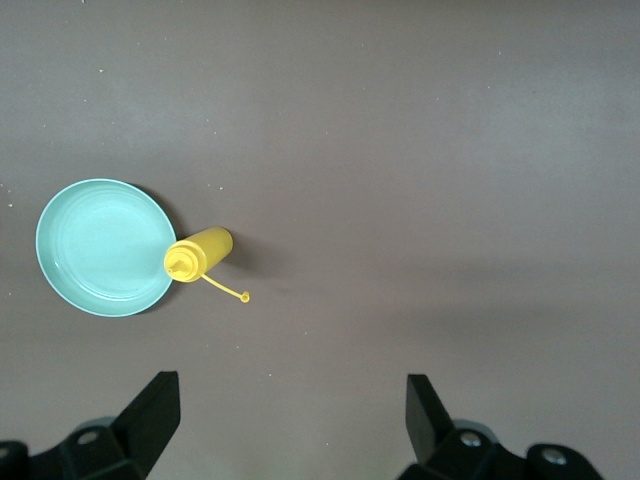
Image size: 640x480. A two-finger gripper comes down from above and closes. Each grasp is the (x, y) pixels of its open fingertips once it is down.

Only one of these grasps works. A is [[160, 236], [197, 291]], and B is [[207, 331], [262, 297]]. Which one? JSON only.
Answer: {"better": "A", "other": "off_balance"}

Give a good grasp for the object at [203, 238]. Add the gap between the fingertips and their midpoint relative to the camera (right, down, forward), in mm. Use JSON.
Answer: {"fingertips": [[166, 235], [202, 288]], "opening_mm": 71, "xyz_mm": [-156, 23, 437]}

